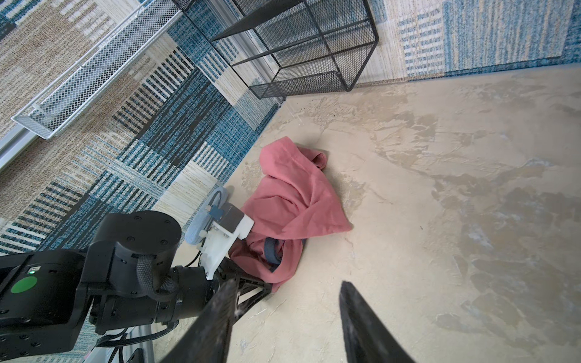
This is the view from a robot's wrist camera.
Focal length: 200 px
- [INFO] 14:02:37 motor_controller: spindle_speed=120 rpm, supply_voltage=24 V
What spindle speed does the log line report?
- The log line reports a spindle speed of 120 rpm.
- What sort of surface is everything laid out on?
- A beige, blotchy tabletop or floor-like surface
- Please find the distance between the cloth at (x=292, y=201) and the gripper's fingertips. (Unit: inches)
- Approximately 9.4 inches.
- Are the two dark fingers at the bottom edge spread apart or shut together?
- They're open, spread apart
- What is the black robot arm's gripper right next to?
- The black robot arm's gripper is next to a crumpled reddish-pink cloth.
